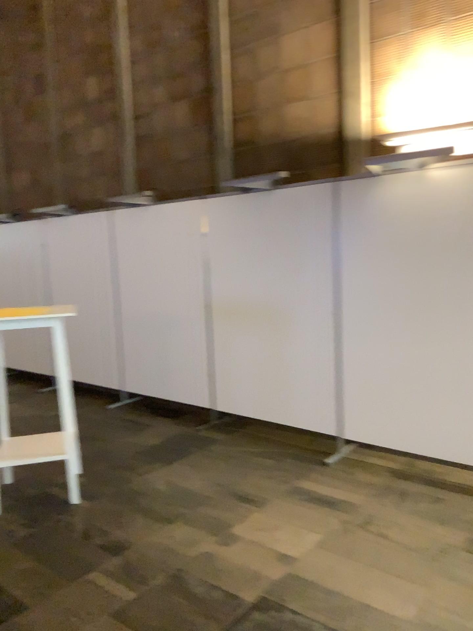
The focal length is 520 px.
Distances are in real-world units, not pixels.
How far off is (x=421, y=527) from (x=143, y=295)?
3129 mm

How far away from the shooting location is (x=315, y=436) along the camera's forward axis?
407 cm

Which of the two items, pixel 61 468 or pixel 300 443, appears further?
pixel 300 443

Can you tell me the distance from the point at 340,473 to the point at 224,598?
1.43 m

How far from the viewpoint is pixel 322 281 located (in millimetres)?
3707

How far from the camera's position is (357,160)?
3.65m

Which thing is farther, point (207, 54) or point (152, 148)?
point (152, 148)

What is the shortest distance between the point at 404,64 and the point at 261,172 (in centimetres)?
131

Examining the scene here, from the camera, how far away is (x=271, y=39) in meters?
4.00

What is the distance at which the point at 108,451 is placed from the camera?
13.0ft

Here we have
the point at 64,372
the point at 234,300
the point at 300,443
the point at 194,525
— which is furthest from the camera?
the point at 234,300

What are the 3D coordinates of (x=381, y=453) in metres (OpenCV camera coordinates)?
(1.03, 1.00, 3.74)

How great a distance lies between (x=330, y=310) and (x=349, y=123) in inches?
52.2

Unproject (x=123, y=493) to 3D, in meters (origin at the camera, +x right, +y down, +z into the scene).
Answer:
(-0.72, 1.13, 3.29)

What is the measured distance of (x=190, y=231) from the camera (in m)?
4.47

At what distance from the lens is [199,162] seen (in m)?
4.62

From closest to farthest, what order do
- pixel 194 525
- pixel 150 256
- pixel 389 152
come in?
pixel 194 525 → pixel 389 152 → pixel 150 256

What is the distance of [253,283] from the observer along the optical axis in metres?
4.09

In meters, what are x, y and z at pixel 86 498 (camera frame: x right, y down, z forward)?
(-0.94, 1.14, 3.24)

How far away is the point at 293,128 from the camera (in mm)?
3982

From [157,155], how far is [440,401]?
3321 millimetres

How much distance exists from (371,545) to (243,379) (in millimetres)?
1886

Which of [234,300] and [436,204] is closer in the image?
[436,204]
